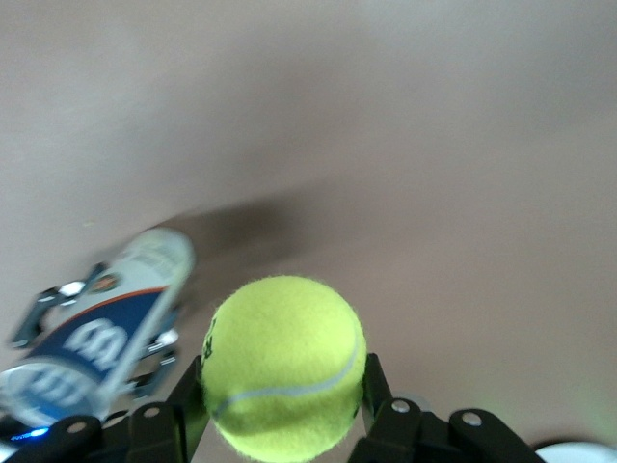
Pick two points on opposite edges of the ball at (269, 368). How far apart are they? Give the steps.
Actual size ≈ 6.0 cm
Endpoints: (200, 363), (364, 375)
Apparent size = √((364 − 200)² + (375 − 363)²) = 164 px
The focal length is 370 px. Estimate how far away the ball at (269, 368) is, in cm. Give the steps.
Depth = focal length × actual size / apparent size = 370 × 6.0 / 164 = 13.5 cm
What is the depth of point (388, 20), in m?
0.312
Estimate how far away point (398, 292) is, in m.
0.465
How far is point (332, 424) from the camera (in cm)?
12.6
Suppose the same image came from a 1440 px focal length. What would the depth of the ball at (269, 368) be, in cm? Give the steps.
Depth = focal length × actual size / apparent size = 1440 × 6.0 / 164 = 52.7 cm
